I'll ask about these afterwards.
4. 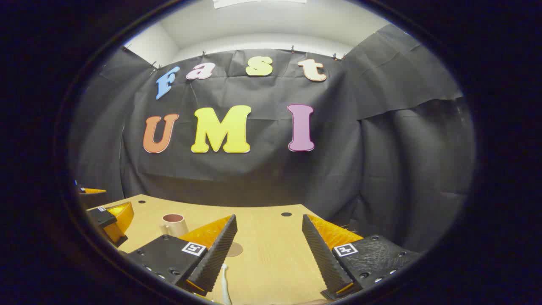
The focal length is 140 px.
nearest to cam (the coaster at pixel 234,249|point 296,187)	the coaster at pixel 234,249
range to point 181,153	68 centimetres
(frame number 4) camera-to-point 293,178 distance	74 centimetres
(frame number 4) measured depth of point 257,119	74 centimetres
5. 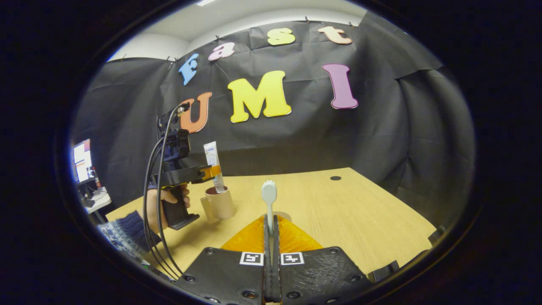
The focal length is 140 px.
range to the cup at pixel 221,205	33 centimetres
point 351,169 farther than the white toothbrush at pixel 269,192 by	50 centimetres
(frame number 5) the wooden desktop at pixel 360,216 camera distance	26 centimetres
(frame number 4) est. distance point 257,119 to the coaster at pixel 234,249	70 centimetres
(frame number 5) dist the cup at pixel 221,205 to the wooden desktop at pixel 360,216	37 centimetres
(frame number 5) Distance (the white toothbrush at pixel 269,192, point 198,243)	28 centimetres
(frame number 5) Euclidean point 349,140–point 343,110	18 centimetres
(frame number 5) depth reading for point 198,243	22 centimetres
